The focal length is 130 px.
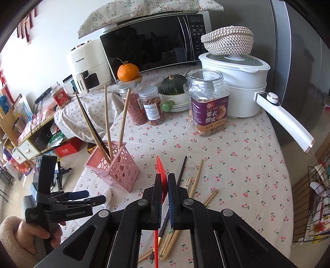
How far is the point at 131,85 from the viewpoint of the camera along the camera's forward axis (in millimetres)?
327

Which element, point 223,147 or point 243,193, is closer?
point 243,193

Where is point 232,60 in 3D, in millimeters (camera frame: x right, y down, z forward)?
(193, -248, 271)

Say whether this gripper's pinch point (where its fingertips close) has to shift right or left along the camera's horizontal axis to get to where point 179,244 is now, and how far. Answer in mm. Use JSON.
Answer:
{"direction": "right", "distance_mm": 24}

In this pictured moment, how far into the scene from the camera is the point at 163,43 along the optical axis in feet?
1.332

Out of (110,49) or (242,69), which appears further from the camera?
(110,49)

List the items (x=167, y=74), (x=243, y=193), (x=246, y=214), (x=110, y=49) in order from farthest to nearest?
(x=167, y=74) → (x=110, y=49) → (x=243, y=193) → (x=246, y=214)

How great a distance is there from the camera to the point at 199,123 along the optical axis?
1.016 feet

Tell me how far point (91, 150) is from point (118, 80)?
44.9cm

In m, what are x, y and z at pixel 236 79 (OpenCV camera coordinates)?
(0.180, -0.166, 0.256)

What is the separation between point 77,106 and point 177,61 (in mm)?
571

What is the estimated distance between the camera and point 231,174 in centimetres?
25.4

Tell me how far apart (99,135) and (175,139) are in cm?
52.5

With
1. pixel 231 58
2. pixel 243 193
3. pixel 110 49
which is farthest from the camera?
pixel 110 49

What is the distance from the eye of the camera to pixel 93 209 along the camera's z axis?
0.253 m

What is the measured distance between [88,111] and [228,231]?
0.719m

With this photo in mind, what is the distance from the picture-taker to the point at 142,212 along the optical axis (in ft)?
0.237

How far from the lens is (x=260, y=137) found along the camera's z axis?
29.3 cm

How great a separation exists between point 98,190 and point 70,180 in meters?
0.707

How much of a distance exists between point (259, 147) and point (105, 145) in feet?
1.274

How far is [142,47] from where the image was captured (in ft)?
1.341

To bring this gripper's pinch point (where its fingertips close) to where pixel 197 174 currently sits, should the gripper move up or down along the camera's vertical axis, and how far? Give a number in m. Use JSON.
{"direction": "down", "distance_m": 0.028}

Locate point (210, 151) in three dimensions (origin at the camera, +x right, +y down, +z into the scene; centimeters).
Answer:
(11.3, 1.7, 30.7)

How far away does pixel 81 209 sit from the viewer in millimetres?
148

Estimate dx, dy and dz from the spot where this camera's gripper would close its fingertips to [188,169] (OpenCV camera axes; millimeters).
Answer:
(51, 20, 160)

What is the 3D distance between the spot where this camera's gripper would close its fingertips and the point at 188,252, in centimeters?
16.7
